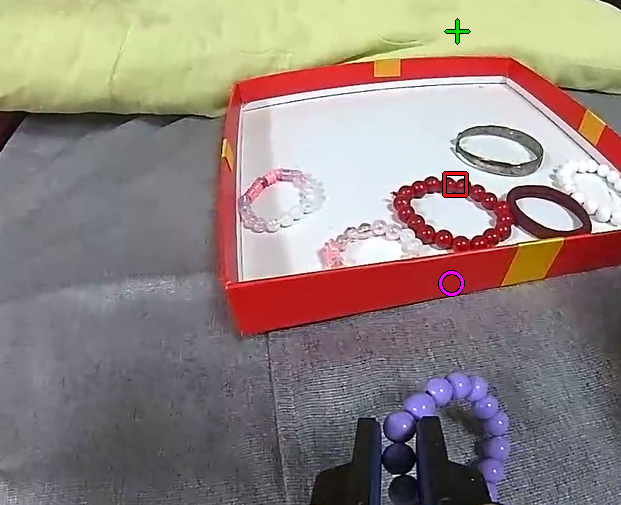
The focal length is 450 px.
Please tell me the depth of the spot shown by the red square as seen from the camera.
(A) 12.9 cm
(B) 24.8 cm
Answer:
B
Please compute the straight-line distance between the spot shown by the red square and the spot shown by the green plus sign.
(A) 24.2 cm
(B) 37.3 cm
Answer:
A
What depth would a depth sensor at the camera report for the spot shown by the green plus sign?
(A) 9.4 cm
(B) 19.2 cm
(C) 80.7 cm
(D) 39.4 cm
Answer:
D
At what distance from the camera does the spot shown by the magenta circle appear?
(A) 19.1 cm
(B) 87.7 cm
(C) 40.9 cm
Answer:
A
